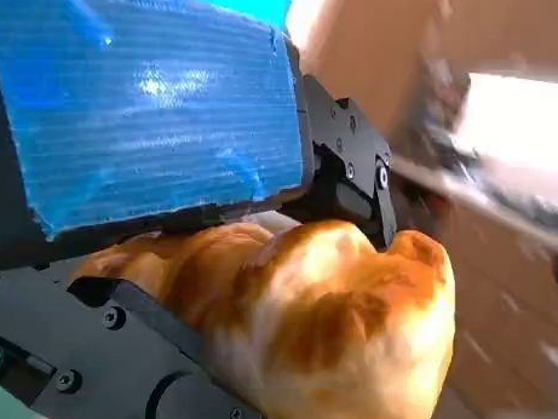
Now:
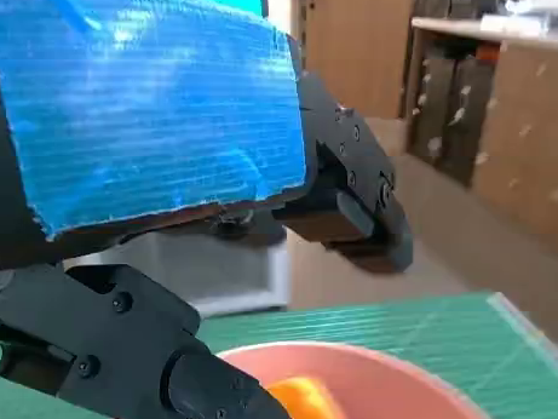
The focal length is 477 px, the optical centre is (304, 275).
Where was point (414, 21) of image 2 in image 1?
hidden
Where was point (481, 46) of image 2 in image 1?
[432, 195]
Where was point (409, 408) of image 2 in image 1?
out of view
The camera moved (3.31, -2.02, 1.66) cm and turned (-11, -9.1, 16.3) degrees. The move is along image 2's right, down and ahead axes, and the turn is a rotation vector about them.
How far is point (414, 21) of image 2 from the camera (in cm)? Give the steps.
Same point in image 1: hidden, so can't triangulate
Depth by eye: about 314.7 cm
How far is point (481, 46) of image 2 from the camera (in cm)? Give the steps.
Same point in image 1: (432, 195)
Lens distortion: small
With the camera's turn undone = (432, 195) rotated by (11, 9.1, -16.3) degrees = (482, 41)
Shift in y = 41 - 46 = -5 px, too small to triangulate
Depth by eye: about 254.5 cm
